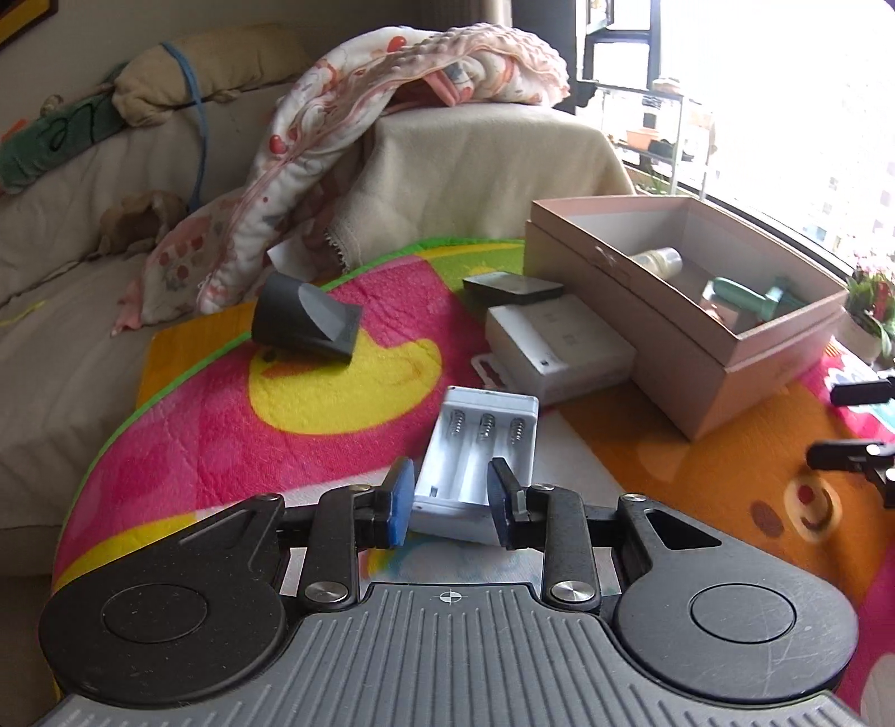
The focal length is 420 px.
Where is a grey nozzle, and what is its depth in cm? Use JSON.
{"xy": [305, 322], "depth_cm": 24.6}
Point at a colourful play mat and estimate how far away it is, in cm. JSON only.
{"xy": [336, 403], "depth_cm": 22.8}
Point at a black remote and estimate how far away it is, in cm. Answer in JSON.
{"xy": [512, 288], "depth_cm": 27.4}
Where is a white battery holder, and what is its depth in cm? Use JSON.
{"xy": [476, 459], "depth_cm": 16.3}
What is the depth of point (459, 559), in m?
0.156
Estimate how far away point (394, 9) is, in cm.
73.9
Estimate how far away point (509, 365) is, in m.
0.240
